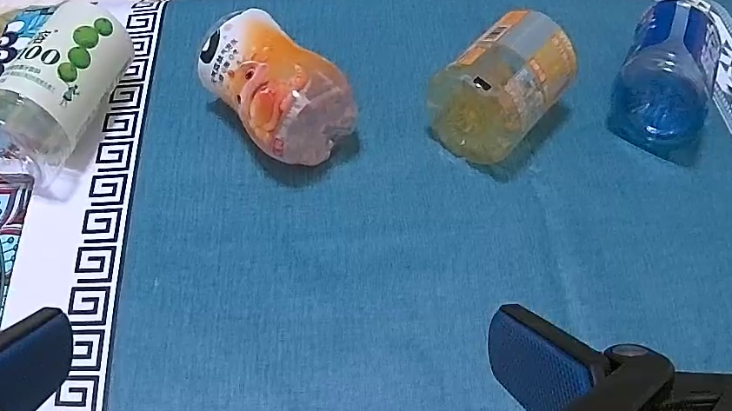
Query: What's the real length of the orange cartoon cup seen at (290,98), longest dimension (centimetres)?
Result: 9.4 cm end to end.
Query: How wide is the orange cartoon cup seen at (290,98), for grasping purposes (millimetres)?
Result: 53 mm
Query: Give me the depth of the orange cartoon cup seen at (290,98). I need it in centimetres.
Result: The orange cartoon cup seen at (290,98) sits about 32.9 cm away.
